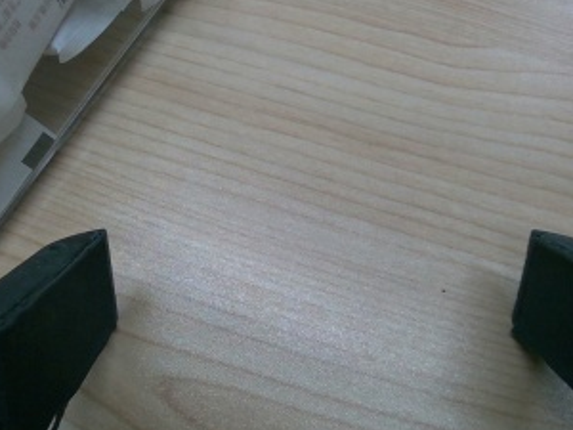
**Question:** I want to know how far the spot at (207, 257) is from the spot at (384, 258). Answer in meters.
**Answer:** My estimate is 0.043 m.

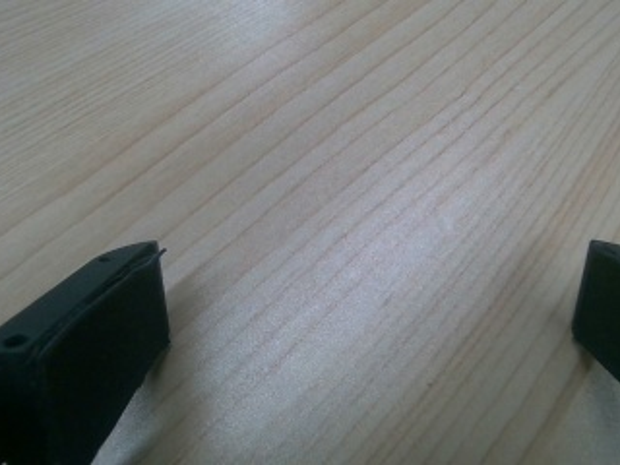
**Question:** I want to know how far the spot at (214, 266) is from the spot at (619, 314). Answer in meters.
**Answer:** My estimate is 0.086 m.

